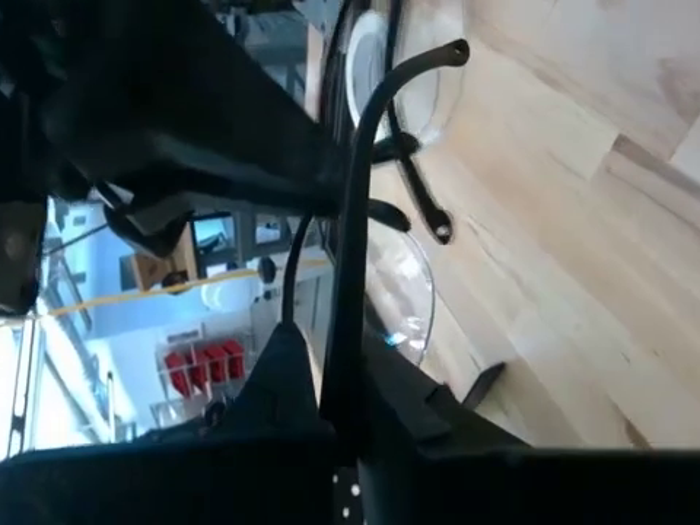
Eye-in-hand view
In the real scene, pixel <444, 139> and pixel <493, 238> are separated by 99 mm, point to point.
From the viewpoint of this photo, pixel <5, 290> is 141 mm away.
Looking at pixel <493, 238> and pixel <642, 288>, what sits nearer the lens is pixel <642, 288>.
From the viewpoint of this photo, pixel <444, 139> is 411 mm away.
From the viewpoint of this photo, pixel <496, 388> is 405 mm away.
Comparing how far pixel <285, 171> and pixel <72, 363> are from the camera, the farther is pixel <72, 363>.
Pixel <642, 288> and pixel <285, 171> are 220 mm apart.
